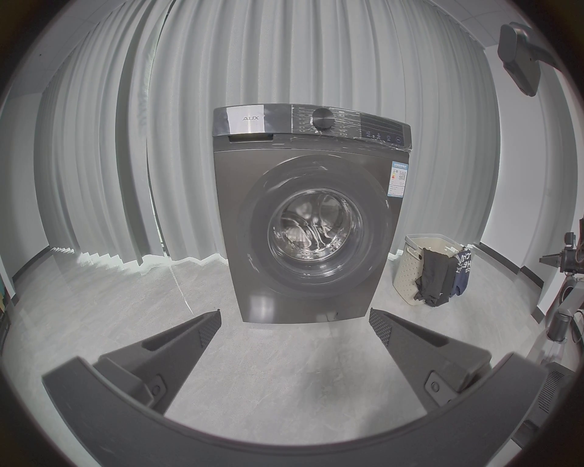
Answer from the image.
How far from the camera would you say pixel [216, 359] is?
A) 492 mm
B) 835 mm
A
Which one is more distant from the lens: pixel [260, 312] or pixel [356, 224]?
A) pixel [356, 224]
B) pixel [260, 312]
B
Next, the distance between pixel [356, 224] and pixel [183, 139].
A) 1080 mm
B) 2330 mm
A
